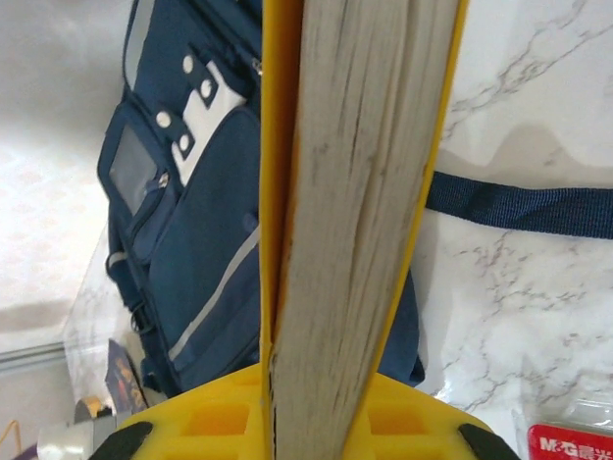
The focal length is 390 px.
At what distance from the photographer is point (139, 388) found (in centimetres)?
52.3

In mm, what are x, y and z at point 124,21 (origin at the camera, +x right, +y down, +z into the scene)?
(-198, -227, 417)

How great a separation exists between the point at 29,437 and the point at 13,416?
5.9 centimetres

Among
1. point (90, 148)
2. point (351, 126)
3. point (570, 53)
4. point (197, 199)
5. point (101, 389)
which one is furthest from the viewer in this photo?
point (101, 389)

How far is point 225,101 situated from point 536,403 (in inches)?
11.07

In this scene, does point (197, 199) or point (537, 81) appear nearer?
point (537, 81)

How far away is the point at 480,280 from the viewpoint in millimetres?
221

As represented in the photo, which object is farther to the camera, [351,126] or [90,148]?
[90,148]

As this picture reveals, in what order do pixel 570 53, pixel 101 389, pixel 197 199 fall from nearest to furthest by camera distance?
pixel 570 53 → pixel 197 199 → pixel 101 389

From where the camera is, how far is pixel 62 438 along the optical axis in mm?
215

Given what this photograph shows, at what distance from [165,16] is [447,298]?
337mm

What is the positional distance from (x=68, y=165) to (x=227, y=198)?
0.355 metres

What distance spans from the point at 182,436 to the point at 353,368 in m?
0.030

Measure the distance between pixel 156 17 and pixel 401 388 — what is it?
39.5 centimetres

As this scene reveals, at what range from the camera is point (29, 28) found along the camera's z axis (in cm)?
38.1

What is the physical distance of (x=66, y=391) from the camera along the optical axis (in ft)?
2.876

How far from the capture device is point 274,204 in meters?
0.053

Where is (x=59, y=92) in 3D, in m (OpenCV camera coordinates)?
(-0.287, -0.159, 0.444)

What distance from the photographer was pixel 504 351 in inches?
8.32

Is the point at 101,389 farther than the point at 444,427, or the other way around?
the point at 101,389

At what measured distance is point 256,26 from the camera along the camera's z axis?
0.892 ft

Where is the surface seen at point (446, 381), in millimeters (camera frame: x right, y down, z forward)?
(86, 93, 235)

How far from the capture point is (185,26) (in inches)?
12.99
